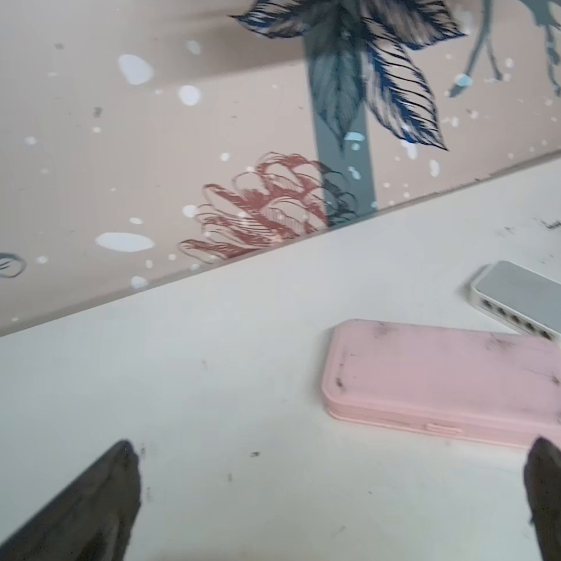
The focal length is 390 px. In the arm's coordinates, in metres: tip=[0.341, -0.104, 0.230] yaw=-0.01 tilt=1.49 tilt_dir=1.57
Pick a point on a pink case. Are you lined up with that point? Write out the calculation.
Pink case: at (449, 381)
Spot straight below the gripper: below the picture
Gap right in the picture ≈ 0.086 m
Gap up in the picture ≈ 0.162 m
Picture right, in the arm's axes = (cos(yaw), sin(yaw)) = (cos(-0.01), sin(-0.01)) = (1.000, -0.010)
Picture up, in the arm's axes = (-sin(yaw), cos(yaw)) = (0.010, 1.000)
Move = gap right · picture right + gap up · picture up = 0.086 · (1.000, -0.010) + 0.162 · (0.010, 1.000) = (0.088, 0.161) m
New position = tip + move = (0.341, -0.104) + (0.088, 0.161) = (0.429, 0.057) m
Length of the move = √(0.088² + 0.161²) = 0.183 m
Lined up (within 0.02 m)? 0.183 ≥ 0.02, so no
